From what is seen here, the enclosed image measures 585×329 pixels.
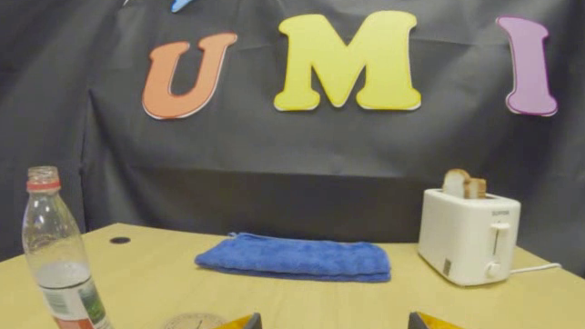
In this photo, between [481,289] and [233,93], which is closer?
[481,289]

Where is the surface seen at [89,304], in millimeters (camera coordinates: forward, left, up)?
(182, 178, -121)

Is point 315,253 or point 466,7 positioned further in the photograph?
point 466,7

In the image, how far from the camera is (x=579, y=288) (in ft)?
0.992

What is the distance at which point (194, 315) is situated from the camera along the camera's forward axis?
32.8 cm

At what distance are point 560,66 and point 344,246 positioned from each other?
81.4cm

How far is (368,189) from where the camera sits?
2.374 feet

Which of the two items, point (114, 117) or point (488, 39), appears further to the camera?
point (114, 117)

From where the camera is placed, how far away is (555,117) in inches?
21.94

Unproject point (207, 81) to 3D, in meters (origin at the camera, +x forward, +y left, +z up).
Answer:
(0.850, 0.255, 0.289)

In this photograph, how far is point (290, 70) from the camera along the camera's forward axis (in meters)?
0.802

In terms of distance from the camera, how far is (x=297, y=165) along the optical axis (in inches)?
30.37

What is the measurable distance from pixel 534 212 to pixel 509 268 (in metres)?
0.319

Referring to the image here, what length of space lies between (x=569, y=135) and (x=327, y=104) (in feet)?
2.198

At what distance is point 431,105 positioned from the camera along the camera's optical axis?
67.6 cm

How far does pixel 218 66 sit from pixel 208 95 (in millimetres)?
108

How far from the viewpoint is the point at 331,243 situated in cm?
60.8
